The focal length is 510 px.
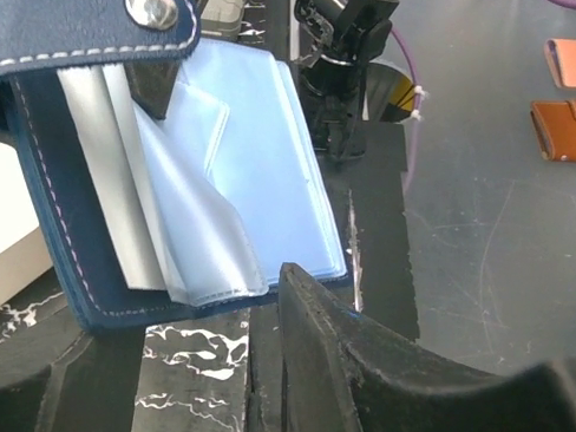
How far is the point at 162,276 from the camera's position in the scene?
0.109 meters

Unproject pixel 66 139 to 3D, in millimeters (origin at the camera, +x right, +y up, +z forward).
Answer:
(-46, 16, 100)

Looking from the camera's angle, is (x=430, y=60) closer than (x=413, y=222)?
No

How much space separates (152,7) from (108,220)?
0.043 m

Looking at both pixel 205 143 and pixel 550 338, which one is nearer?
pixel 205 143

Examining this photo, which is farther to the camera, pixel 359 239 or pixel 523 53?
pixel 523 53

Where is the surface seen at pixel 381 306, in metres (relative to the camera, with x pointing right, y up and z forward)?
(0.084, -0.082, 0.482)

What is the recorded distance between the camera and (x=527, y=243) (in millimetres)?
543

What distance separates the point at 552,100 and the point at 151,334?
0.538m

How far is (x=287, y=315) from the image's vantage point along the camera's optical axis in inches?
5.00

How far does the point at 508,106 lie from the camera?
0.634m

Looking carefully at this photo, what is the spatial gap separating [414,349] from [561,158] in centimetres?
58.8

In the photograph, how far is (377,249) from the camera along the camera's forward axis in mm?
511

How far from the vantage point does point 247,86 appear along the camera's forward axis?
0.632 ft

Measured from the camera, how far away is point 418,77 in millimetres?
636

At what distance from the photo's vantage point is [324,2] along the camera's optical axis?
47.9 centimetres

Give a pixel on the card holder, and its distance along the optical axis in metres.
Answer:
(70,196), 0.098 metres

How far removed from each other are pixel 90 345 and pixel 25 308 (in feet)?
1.302
